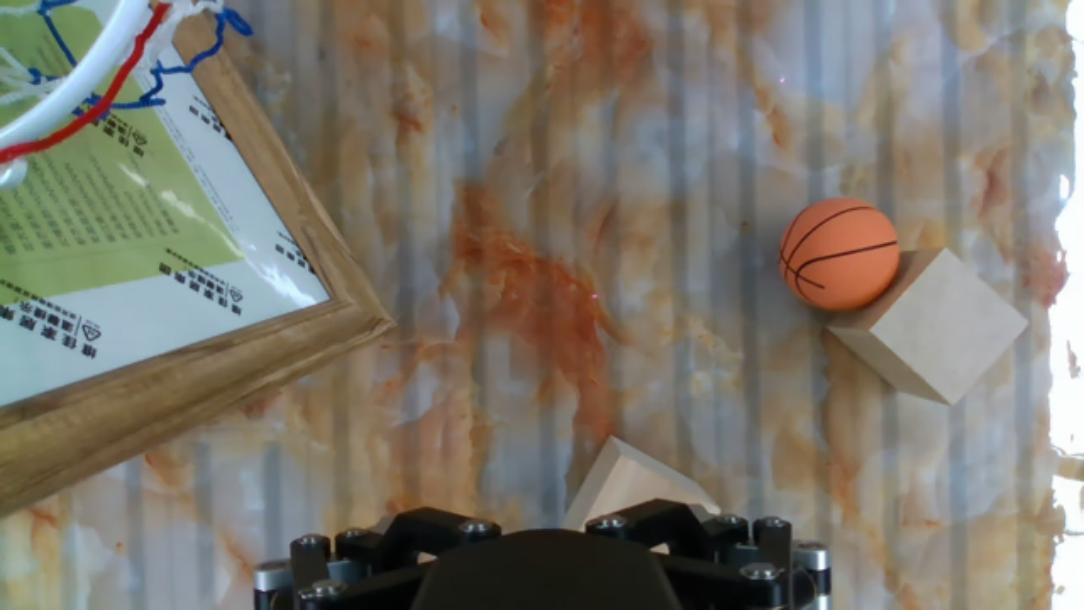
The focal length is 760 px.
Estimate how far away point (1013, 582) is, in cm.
45.7
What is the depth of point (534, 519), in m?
0.453
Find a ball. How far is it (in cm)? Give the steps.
Location: (840, 243)
Edges: (839, 199), (839, 310)
Span in the image = 310 - 199 = 111 px
Actual span ≈ 5.9 cm
Distance = focal length × actual span / span in the image = 760 × 5.9 / 111 = 40.4 cm
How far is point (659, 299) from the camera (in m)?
0.451
